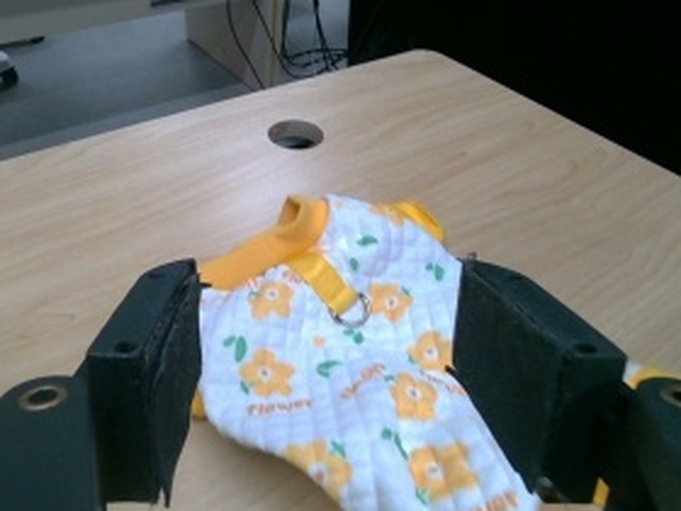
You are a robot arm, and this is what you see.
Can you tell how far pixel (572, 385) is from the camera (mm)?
Roughly 72 mm
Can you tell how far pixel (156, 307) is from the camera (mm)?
Roughly 77 mm
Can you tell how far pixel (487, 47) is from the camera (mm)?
Roughly 1181 mm
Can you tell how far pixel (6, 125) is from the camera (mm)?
Roughly 1412 mm
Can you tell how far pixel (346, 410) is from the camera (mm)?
Roughly 233 mm
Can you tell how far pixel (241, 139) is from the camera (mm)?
Roughly 456 mm
